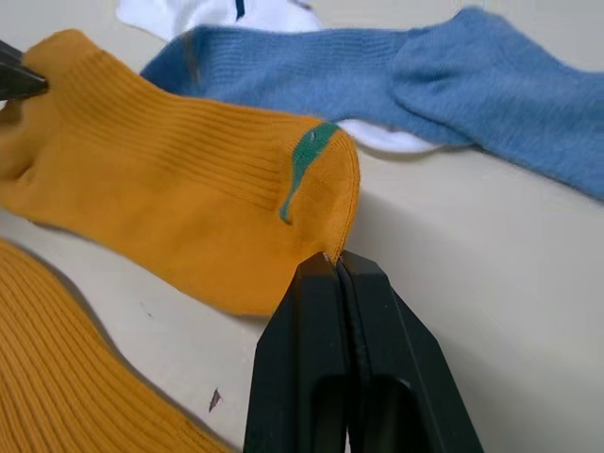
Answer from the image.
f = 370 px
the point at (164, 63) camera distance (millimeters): 216
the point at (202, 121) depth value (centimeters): 15.5
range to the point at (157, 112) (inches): 6.6
